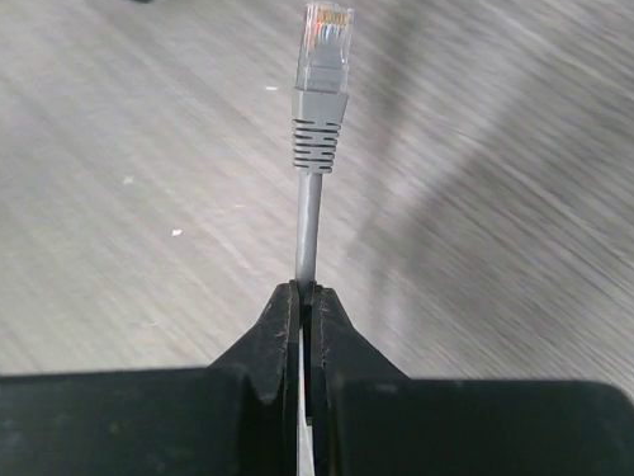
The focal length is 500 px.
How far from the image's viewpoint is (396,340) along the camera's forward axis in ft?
0.613

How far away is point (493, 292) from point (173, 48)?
157 millimetres

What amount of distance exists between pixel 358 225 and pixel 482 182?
0.047 metres

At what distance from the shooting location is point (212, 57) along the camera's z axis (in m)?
0.196

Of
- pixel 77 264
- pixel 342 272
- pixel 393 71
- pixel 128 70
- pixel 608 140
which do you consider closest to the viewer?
pixel 608 140

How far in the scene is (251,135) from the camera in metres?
0.196

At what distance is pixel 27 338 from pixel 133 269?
103 mm

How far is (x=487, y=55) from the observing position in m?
0.154

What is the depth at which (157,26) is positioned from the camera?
205 millimetres

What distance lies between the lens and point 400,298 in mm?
183

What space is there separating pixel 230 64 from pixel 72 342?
176mm

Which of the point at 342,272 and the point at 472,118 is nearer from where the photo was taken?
the point at 472,118

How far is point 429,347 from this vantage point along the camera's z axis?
0.182 m

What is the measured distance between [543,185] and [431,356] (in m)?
0.072

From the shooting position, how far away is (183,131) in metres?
0.210

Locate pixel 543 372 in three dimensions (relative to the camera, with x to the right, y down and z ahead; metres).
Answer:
(0.076, 0.045, 0.166)

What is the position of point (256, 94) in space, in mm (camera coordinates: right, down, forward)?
(-23, -55, 191)

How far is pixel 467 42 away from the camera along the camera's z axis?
15.6cm

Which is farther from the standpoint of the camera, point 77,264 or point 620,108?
point 77,264

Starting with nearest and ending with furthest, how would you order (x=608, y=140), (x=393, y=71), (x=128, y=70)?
(x=608, y=140)
(x=393, y=71)
(x=128, y=70)

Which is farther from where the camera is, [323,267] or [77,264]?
[77,264]

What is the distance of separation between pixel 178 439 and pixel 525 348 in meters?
0.159

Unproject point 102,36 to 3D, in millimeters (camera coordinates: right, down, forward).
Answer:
(-95, -89, 218)
